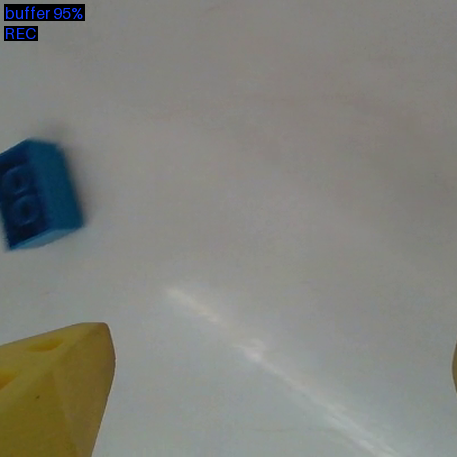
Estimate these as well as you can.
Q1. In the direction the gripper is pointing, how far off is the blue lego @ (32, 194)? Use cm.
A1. 12.0 cm

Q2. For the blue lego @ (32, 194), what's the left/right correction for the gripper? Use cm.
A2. left 12.3 cm

